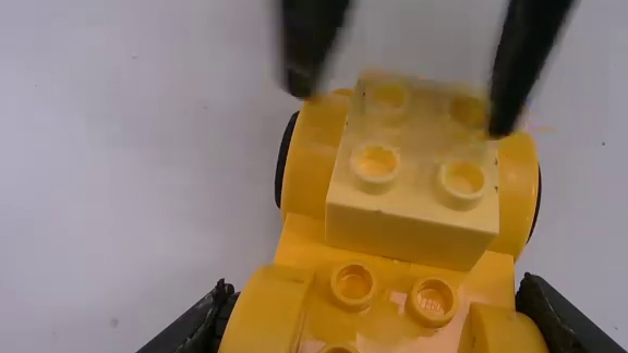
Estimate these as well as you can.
Is the paler yellow brick at <412, 236> right of the gripper or left of it? Format: JSON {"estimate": "right"}
